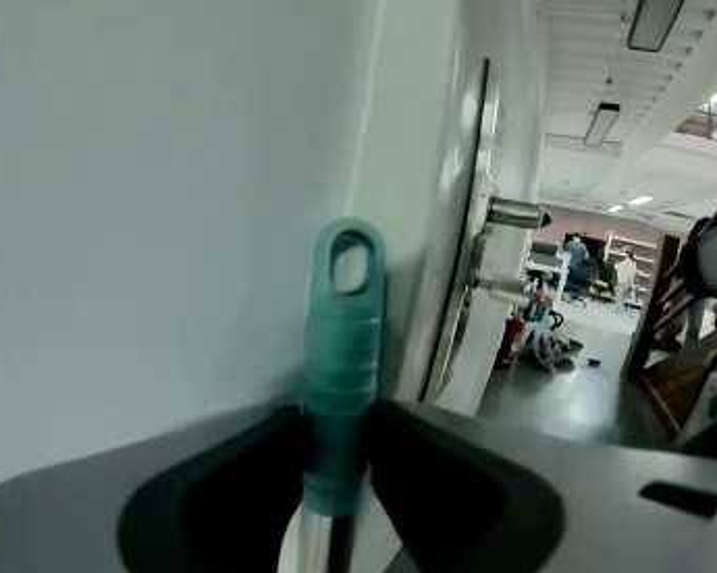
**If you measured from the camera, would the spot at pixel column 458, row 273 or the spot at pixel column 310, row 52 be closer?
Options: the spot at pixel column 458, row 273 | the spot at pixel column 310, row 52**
the spot at pixel column 310, row 52

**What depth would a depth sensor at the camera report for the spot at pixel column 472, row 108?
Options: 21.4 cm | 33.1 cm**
21.4 cm

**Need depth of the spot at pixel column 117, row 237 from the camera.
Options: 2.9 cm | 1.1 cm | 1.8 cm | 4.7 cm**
4.7 cm

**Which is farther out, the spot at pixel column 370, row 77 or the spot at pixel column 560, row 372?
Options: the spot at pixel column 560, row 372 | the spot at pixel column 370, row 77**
the spot at pixel column 560, row 372

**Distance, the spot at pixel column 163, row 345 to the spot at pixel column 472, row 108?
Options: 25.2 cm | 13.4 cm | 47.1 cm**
25.2 cm

